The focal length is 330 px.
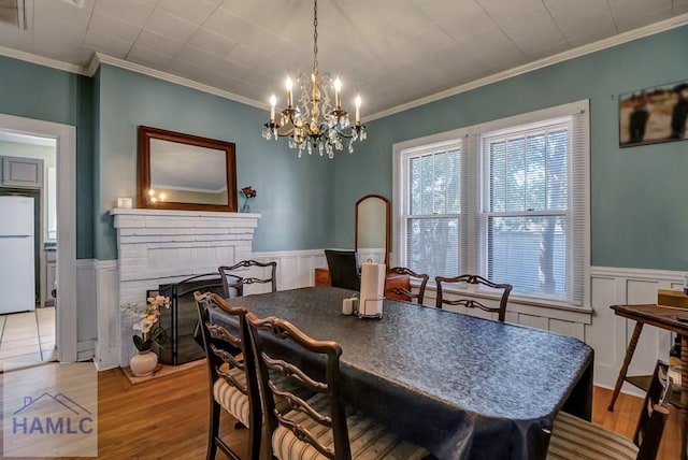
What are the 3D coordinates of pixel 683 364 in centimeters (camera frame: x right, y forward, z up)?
(180, 174, -71)

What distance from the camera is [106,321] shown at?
2.98m

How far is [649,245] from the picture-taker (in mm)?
2465

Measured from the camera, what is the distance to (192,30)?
8.37 ft

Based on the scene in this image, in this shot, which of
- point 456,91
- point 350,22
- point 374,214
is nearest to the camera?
point 350,22

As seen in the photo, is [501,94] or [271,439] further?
[501,94]

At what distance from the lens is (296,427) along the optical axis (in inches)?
45.5

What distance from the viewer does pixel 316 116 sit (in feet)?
6.63

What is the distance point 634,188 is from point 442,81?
191cm

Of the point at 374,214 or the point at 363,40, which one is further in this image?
the point at 374,214

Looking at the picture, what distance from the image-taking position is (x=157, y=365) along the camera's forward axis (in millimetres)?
3002

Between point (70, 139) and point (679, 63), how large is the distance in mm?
5064

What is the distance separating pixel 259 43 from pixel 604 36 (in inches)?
108

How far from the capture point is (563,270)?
2.88m

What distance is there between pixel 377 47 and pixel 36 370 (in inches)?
162

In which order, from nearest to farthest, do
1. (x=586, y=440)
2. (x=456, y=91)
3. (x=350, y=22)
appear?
(x=586, y=440)
(x=350, y=22)
(x=456, y=91)

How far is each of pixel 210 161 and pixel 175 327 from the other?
174 centimetres

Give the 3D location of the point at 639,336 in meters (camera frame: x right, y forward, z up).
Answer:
(2.04, 2.27, -0.74)

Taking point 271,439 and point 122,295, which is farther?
point 122,295

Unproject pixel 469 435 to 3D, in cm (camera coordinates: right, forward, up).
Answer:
(33, 87, -54)

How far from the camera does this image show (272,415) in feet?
4.16

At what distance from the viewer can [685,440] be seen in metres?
1.59

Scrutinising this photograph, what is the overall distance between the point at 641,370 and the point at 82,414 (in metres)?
4.09
